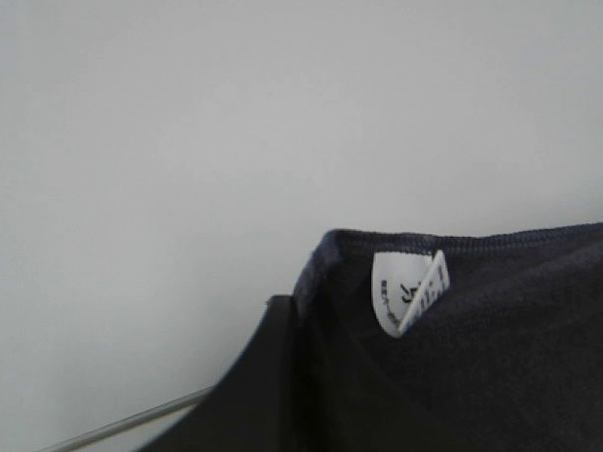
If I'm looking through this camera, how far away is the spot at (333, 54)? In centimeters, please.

The camera is 37.3 cm from the spot at (333, 54).

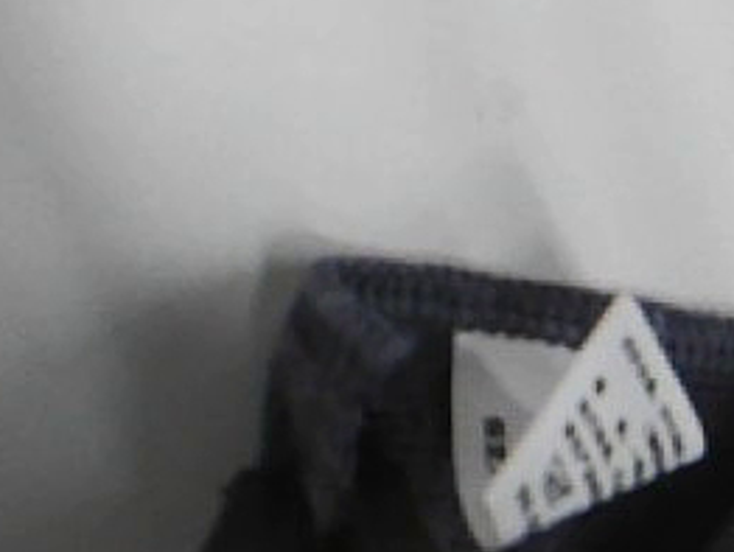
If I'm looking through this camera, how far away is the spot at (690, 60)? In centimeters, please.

The camera is 14.8 cm from the spot at (690, 60).

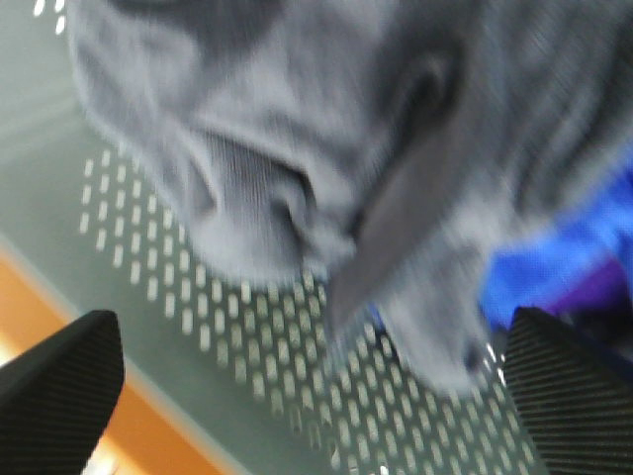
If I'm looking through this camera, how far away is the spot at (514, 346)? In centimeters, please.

The camera is 11.8 cm from the spot at (514, 346).

